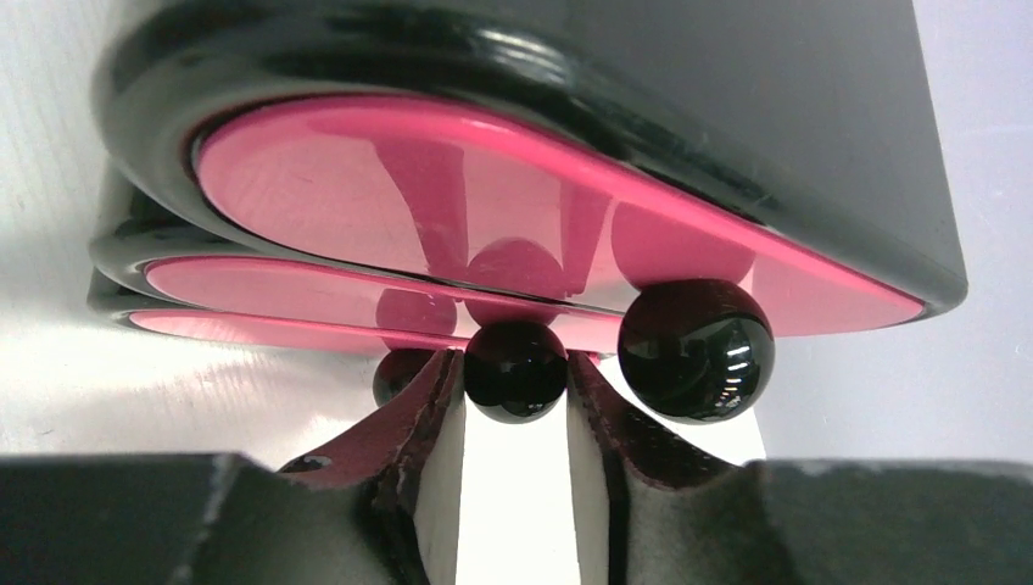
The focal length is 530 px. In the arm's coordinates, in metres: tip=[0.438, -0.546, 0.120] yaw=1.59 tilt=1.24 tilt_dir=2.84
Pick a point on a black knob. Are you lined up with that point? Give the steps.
Black knob: at (693, 341)
Going straight down, the gripper lands at: (518, 363)
Gap right in the image ~ -0.004 m
Gap up in the image ~ -0.001 m
Image right, in the arm's axes = (cos(yaw), sin(yaw)) = (cos(1.59), sin(1.59)) = (-0.019, 1.000)
Image up, in the arm's axes = (-sin(yaw), cos(yaw)) = (-1.000, -0.019)
Move = gap right * image right + gap up * image up = -0.004 * (-0.019, 1.000) + (-0.001) * (-1.000, -0.019) = (0.001, -0.004) m
Goal = tip + move = (0.438, -0.546) + (0.001, -0.004) = (0.439, -0.550) m
Distance to move = sqrt(0.001**2 + (-0.004)**2) = 0.004 m
Lined up (within 0.02 m)? 0.004 < 0.02, so yes
